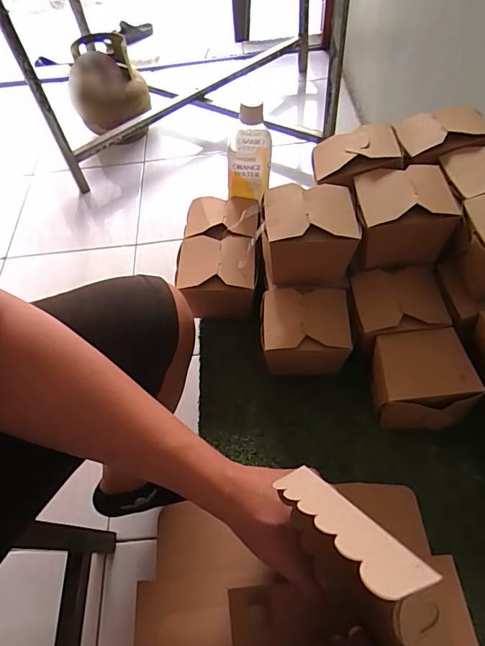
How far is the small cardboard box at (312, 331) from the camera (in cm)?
51.8
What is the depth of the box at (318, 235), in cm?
49.0
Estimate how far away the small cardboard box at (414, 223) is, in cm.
49.0
